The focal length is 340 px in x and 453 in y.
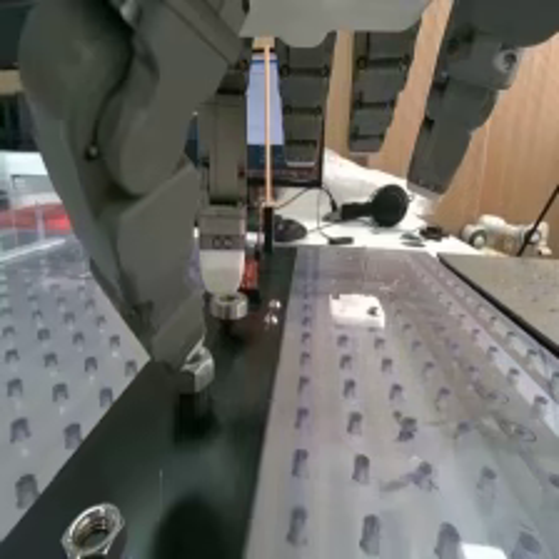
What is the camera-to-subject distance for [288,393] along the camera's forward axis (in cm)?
17.4

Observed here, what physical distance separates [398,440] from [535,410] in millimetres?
78

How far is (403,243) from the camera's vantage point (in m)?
0.844

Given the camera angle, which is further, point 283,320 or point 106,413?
point 283,320

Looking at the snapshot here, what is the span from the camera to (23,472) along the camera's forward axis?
0.127 metres

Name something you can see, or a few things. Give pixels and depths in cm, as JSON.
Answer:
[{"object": "bearing", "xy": [230, 308], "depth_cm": 20.6}, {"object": "smaller nut", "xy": [78, 527], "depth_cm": 8.4}, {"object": "larger nut", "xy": [198, 368], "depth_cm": 14.1}]

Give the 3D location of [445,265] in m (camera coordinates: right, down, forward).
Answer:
(0.203, -0.012, 0.427)

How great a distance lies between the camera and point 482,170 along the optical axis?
243.7cm

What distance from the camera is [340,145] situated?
2652 mm

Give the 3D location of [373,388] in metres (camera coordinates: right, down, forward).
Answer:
(0.048, 0.044, 0.181)

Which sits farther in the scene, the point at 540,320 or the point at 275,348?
the point at 540,320

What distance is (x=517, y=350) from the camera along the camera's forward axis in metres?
0.222

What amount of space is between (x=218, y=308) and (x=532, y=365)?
0.631 feet

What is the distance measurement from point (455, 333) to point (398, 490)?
5.76 inches

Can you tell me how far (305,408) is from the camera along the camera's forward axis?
0.164 meters

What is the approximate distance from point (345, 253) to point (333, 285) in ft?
0.401

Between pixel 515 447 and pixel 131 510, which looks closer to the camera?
pixel 131 510

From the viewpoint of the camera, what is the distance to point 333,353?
0.211 metres
